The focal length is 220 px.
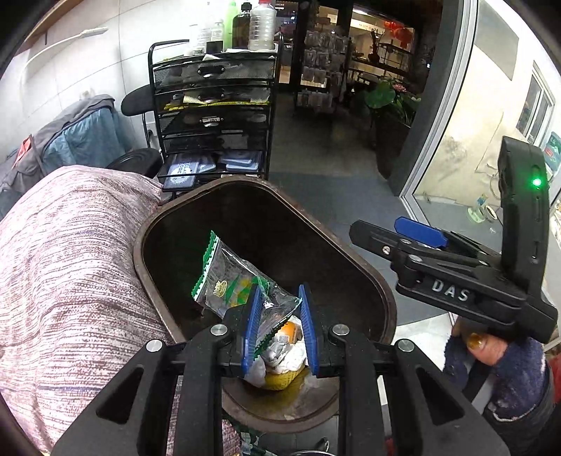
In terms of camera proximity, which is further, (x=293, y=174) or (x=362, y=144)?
(x=362, y=144)

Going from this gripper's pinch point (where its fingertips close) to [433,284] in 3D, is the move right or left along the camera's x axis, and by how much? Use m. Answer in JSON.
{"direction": "right", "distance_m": 0.074}

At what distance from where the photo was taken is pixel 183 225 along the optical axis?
0.279m

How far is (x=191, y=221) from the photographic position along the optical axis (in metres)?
0.288

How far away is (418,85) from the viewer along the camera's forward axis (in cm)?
245.8

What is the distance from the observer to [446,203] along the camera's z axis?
4.339ft

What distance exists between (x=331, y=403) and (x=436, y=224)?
1408mm

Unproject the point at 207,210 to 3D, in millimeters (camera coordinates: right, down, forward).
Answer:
(-108, -36, 296)

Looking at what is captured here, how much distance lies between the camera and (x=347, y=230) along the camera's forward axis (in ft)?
3.776

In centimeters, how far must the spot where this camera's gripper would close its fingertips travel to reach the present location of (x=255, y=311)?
3.7

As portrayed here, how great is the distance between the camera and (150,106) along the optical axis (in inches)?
25.72

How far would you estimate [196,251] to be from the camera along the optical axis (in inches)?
12.84

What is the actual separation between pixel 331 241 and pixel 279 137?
1.833 metres

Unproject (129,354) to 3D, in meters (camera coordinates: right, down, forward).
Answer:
(-0.119, 0.093, 0.117)

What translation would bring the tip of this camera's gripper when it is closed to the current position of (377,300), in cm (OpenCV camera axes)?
(10.9, 3.9, 9.0)

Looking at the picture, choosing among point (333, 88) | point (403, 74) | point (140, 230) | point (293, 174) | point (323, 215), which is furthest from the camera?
point (403, 74)

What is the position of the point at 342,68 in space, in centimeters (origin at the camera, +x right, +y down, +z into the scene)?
(72.4, -198.6, 191.7)

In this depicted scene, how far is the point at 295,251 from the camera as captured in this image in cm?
31.6

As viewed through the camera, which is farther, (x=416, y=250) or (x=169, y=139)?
(x=169, y=139)

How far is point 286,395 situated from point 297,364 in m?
0.067

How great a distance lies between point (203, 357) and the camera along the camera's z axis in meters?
0.060

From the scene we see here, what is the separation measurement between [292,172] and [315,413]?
4.797 feet

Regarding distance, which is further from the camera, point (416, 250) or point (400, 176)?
point (400, 176)

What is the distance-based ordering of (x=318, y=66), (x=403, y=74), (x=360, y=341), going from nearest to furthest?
(x=360, y=341)
(x=318, y=66)
(x=403, y=74)

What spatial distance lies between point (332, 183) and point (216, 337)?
4.801 feet

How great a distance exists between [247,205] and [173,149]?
0.450 metres

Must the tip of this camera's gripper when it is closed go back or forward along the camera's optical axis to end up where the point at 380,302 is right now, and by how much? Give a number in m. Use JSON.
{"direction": "forward", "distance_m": 0.084}
